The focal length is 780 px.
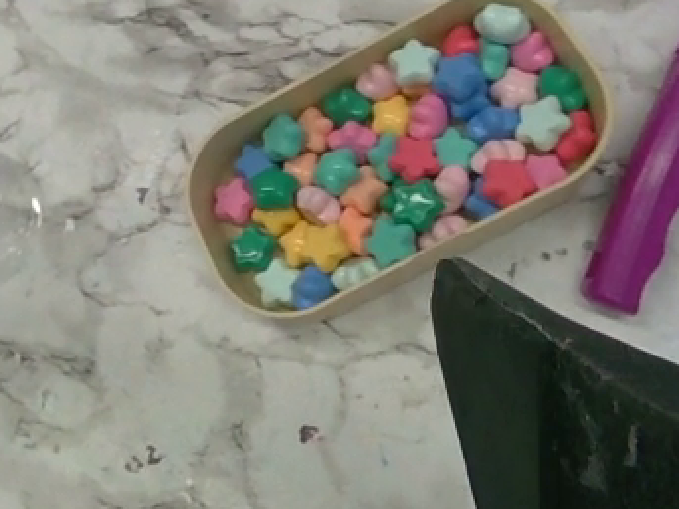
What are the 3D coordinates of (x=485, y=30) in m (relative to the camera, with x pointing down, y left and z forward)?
(-0.103, -0.067, 0.362)

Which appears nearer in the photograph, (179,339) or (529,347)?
(529,347)

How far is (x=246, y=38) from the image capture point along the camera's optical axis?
0.421 meters

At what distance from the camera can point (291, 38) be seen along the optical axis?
1.365ft

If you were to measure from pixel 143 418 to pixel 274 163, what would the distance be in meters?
0.145

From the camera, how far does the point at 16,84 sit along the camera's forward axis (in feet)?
1.453

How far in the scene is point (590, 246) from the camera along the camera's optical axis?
1.216 feet

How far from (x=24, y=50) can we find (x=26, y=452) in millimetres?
235

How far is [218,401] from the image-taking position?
388mm

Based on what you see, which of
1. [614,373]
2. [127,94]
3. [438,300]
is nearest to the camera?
[614,373]

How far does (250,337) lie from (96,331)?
8.6 cm

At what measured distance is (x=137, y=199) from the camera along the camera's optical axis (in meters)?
0.415

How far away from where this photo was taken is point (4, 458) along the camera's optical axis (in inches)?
15.85

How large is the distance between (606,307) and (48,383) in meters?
0.279

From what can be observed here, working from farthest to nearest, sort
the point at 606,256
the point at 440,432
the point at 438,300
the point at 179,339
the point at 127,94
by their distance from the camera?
1. the point at 127,94
2. the point at 179,339
3. the point at 440,432
4. the point at 606,256
5. the point at 438,300

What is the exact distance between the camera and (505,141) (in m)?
0.364

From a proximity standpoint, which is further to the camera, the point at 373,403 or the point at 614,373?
the point at 373,403

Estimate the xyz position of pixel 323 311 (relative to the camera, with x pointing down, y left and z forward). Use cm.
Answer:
(2.5, 0.8, 35.1)

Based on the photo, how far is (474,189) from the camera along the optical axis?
0.369 meters

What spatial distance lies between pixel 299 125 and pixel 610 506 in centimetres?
30.8

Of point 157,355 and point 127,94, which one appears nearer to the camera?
point 157,355

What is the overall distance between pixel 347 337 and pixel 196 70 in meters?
0.169

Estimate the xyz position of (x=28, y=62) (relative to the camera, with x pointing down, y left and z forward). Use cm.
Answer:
(-11.6, 18.9, 44.4)
